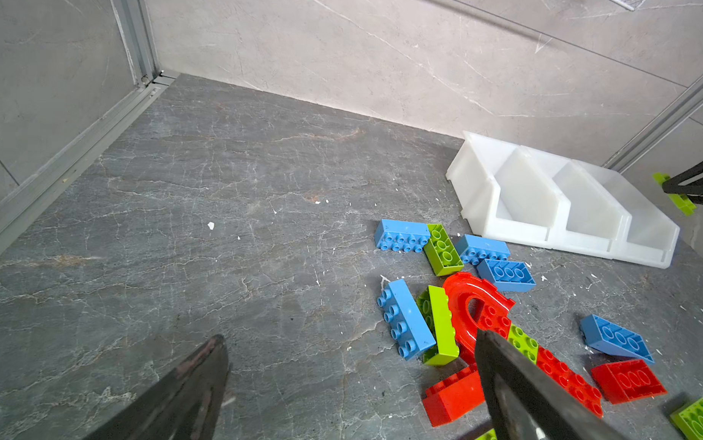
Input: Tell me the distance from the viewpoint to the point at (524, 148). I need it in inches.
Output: 17.9
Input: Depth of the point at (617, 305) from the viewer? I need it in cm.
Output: 38.0
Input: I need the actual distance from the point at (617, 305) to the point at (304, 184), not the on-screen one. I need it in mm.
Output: 494
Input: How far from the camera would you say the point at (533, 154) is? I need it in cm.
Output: 46.4
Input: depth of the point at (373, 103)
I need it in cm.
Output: 56.8
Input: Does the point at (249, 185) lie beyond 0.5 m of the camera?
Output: No
